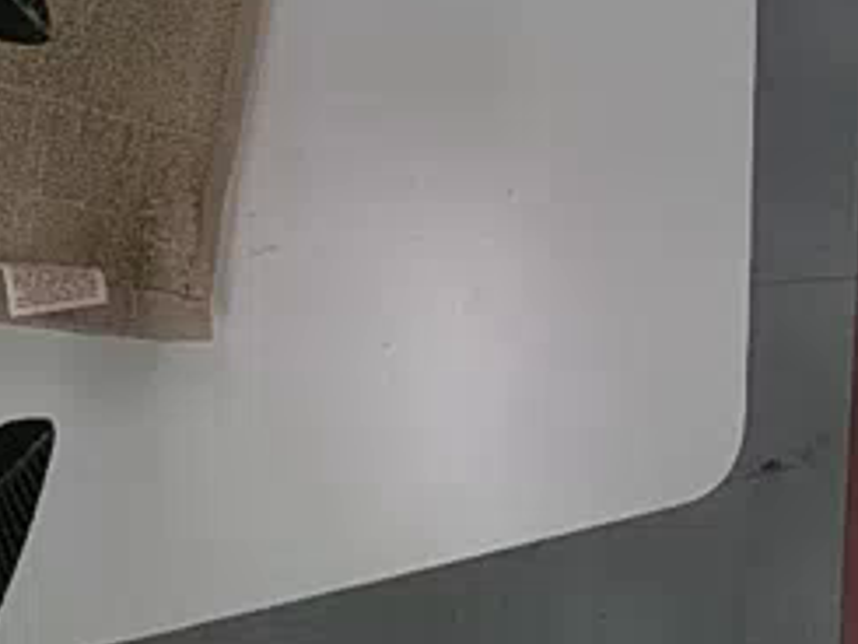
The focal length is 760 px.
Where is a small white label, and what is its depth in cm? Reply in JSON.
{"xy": [57, 288], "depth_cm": 22.1}
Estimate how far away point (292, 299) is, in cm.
28.6
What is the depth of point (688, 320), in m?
0.383
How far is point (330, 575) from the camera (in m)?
0.299
